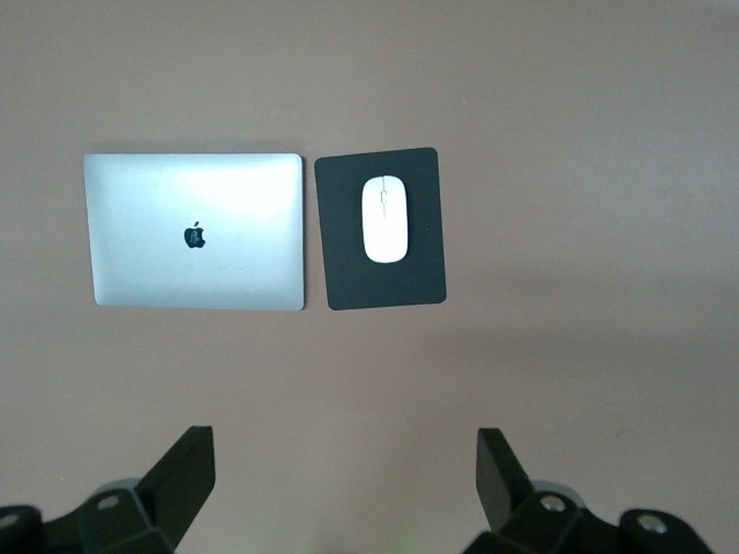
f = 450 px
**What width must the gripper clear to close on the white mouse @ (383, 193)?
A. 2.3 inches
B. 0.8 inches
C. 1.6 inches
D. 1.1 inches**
A

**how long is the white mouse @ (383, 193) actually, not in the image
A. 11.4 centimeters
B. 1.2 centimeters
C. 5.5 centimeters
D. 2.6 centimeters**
A

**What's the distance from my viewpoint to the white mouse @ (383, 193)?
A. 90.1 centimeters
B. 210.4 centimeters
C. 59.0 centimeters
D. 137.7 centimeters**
C

